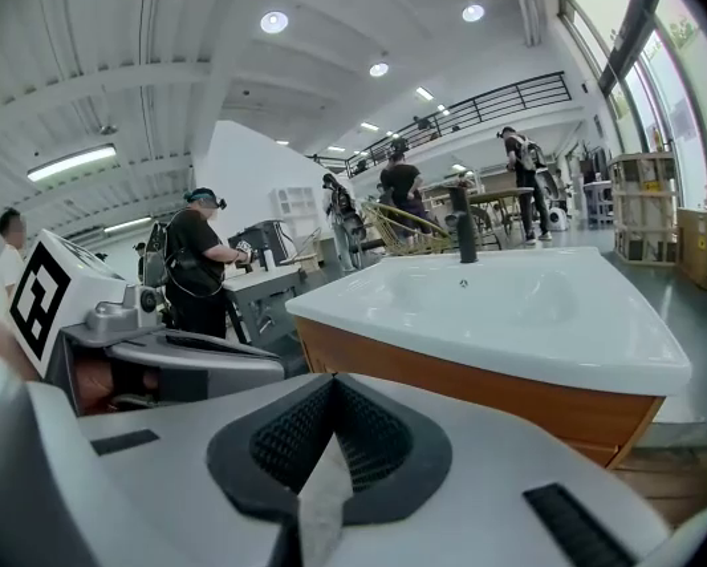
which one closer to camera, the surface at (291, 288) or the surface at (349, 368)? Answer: The surface at (349, 368).
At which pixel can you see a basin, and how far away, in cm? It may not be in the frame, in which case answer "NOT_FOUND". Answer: (494, 384), 17.1 centimeters
